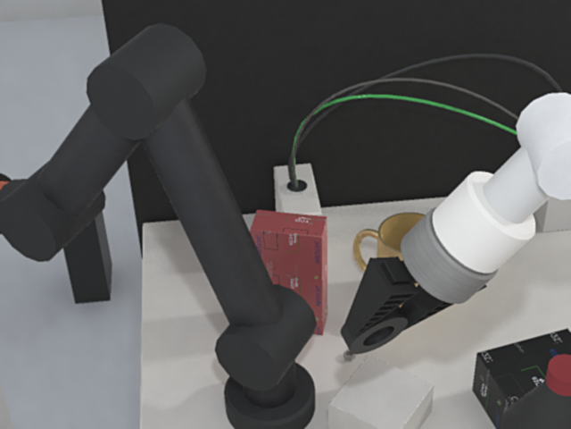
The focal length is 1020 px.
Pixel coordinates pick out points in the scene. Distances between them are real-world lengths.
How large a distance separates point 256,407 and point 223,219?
9.76 inches

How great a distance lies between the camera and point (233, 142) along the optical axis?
140.6 cm

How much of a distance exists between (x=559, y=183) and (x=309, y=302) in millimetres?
523

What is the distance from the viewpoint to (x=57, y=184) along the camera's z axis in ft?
3.408

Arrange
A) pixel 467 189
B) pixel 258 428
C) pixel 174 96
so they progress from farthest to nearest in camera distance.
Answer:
1. pixel 258 428
2. pixel 174 96
3. pixel 467 189

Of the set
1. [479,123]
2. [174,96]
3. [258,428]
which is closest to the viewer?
[174,96]

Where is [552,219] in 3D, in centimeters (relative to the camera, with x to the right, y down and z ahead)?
(36.8, 0.7, 141.2)

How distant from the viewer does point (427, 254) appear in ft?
2.767

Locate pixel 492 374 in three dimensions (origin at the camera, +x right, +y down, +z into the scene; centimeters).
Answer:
(23.0, 17.8, 113.9)

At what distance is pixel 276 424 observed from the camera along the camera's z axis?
1.136 metres

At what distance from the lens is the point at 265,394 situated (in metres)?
1.136

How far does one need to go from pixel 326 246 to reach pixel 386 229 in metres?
0.104

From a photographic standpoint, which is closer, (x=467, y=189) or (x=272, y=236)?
(x=467, y=189)

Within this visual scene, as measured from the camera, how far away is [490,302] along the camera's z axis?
132.1 centimetres

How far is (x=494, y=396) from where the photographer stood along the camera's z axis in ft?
3.752

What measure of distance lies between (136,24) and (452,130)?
46.3 centimetres

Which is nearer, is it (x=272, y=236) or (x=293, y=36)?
(x=272, y=236)

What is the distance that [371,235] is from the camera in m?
1.291

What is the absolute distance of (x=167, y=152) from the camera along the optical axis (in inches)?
38.77

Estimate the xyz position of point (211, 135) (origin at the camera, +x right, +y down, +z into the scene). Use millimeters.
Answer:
(-101, -108, 1395)

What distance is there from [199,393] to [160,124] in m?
0.389

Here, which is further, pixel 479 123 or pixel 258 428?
pixel 479 123

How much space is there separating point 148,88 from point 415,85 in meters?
0.542
